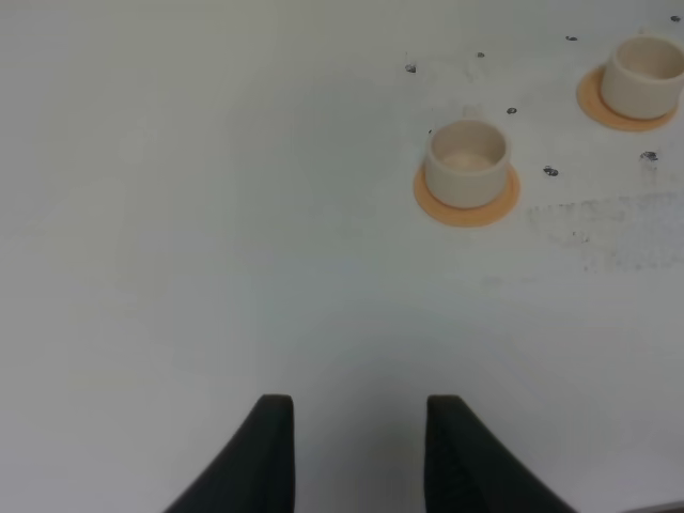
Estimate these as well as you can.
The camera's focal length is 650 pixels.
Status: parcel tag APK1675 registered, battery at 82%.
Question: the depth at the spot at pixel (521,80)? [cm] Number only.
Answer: 52.0

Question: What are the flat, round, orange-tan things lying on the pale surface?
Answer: Coasters

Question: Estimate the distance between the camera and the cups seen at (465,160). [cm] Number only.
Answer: 45.2

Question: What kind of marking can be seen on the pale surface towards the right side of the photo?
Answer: There are small dark spots and a patch of faint grey, speckled scuffing.

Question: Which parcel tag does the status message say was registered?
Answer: The registered parcel tag is APK1675.

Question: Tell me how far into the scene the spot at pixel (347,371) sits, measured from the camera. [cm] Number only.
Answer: 37.4

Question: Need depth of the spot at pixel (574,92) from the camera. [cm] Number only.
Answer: 50.5

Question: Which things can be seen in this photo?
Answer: Two cream cups on round orange-tan coasters, a pale tabletop with small dark marks, and two black gripper fingers.

